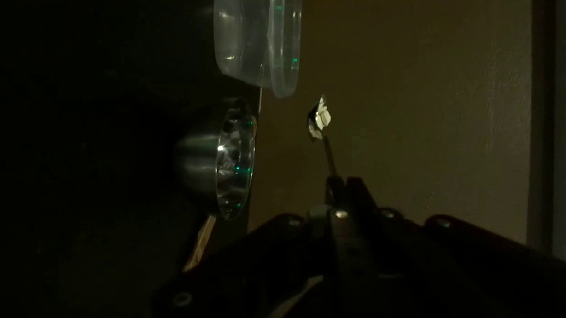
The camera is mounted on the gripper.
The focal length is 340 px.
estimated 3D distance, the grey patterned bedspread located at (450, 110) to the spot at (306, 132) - no grey patterned bedspread in this image
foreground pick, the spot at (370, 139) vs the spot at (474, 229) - the spot at (474, 229)
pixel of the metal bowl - (198, 154)
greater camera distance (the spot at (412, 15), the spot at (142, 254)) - the spot at (412, 15)
